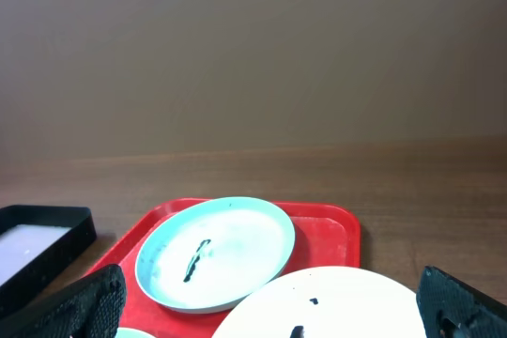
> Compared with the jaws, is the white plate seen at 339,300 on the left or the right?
Right, as far as I can tell.
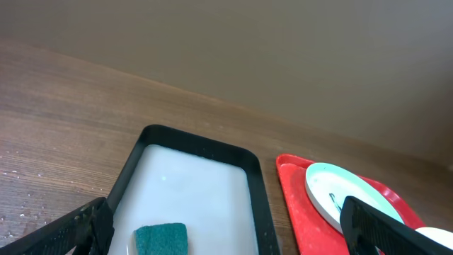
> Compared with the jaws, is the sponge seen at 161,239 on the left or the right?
Left, as far as I can tell.
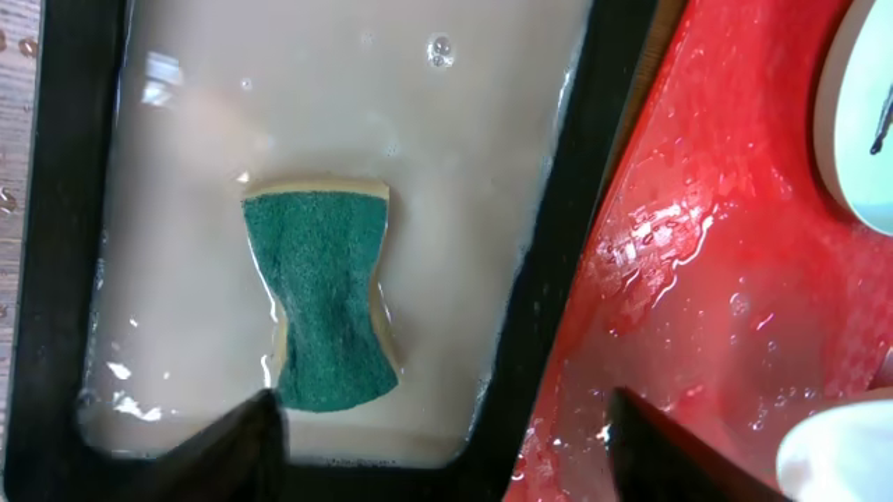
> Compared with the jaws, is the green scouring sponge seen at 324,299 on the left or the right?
Left, as far as I can tell.
